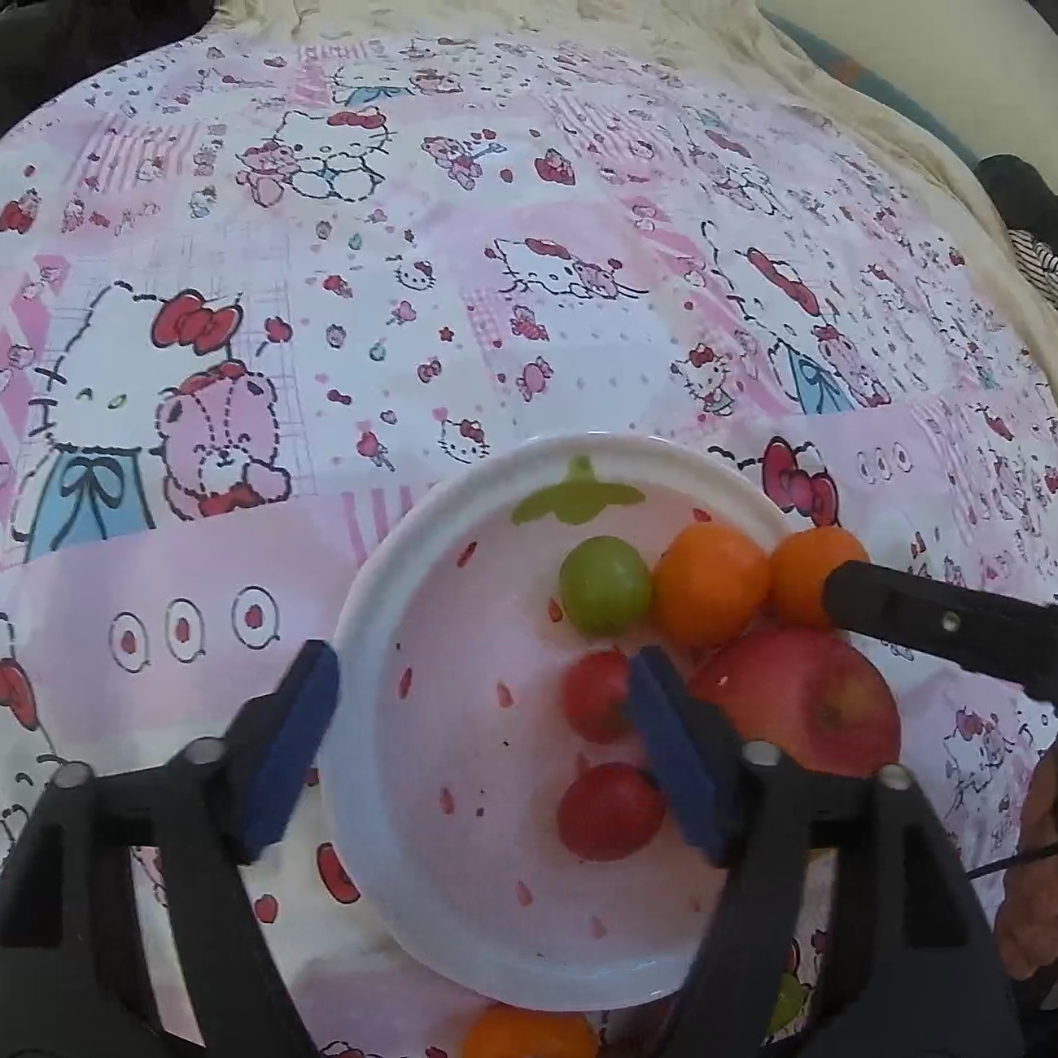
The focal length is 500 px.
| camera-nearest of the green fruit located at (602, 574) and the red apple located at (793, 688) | red apple |
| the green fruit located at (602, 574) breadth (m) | 0.030 |
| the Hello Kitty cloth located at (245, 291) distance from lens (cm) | 17.7 |
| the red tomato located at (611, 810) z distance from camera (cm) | 12.4 |
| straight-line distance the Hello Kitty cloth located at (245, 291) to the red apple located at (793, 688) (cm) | 23.9 |
